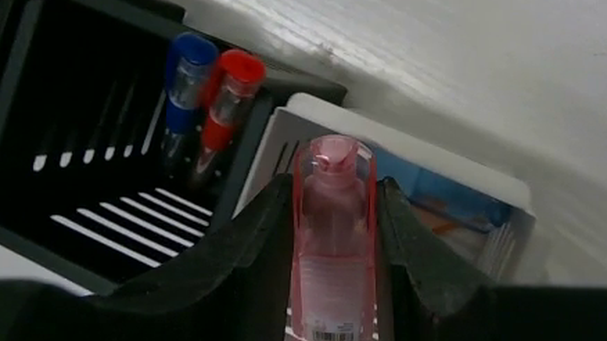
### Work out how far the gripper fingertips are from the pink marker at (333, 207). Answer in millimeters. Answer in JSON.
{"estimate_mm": 12}

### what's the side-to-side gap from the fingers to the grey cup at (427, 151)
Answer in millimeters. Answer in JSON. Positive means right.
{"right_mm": 25}

